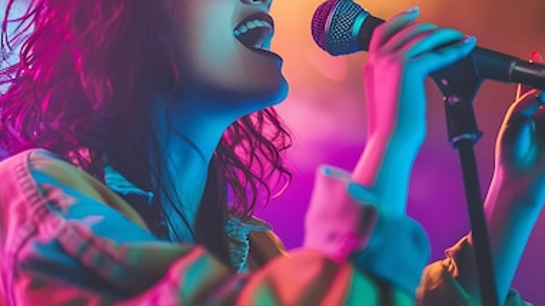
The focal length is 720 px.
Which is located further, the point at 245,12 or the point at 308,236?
the point at 245,12

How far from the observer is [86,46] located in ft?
4.69

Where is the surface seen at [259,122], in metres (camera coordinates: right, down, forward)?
(-0.03, -0.08, 1.93)

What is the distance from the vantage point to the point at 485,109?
3.24 meters

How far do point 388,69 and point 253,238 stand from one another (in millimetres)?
704

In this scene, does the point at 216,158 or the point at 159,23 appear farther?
the point at 216,158

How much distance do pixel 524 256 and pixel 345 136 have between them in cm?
97

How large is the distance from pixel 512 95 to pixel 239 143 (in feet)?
5.81

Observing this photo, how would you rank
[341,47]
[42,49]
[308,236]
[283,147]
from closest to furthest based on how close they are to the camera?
[308,236]
[341,47]
[42,49]
[283,147]

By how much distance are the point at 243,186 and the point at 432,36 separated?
35.8 inches

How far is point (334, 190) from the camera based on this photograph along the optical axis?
847 millimetres

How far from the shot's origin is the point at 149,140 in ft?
4.49

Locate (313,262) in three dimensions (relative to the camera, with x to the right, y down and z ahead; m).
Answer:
(0.05, 0.12, 0.81)

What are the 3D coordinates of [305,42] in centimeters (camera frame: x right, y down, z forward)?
(15, -49, 317)

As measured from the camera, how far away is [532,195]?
130cm

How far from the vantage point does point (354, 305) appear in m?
0.76

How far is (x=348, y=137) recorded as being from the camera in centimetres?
316

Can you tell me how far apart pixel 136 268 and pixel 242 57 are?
0.65 meters

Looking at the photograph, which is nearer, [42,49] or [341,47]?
[341,47]

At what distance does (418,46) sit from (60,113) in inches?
28.9

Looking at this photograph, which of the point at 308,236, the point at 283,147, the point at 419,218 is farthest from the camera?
the point at 419,218

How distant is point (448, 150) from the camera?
125 inches

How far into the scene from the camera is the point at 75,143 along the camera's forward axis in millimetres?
1301
